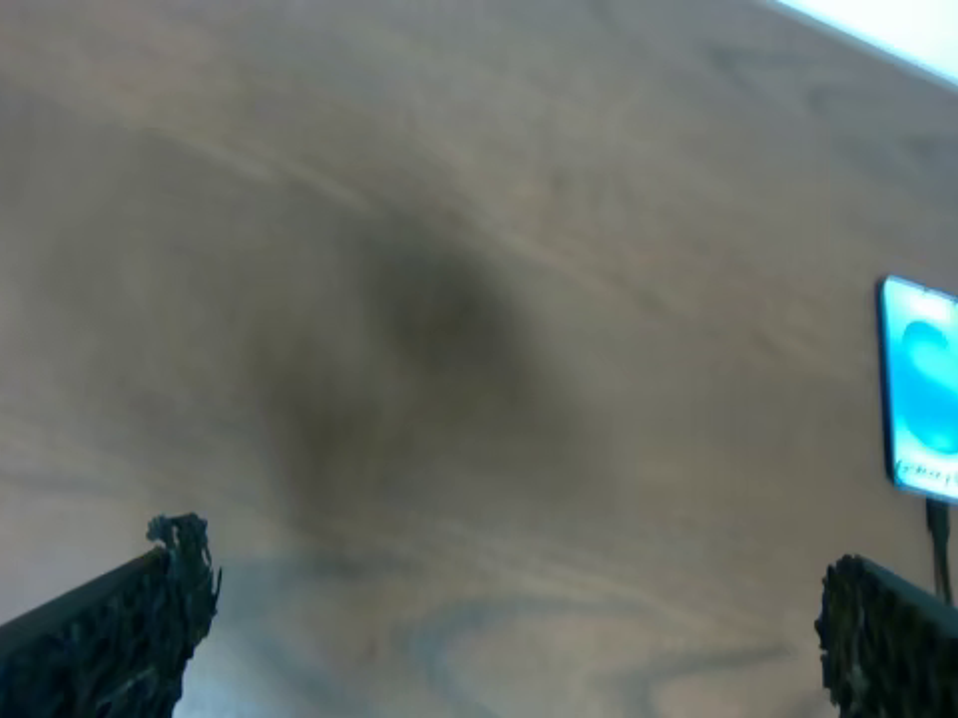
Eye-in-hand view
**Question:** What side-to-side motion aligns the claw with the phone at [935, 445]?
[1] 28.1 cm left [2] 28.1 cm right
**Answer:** [2]

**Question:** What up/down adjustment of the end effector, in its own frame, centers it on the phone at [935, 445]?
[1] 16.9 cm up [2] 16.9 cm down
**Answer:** [2]

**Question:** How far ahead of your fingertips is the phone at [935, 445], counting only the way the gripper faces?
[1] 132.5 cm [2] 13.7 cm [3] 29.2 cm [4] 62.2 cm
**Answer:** [3]

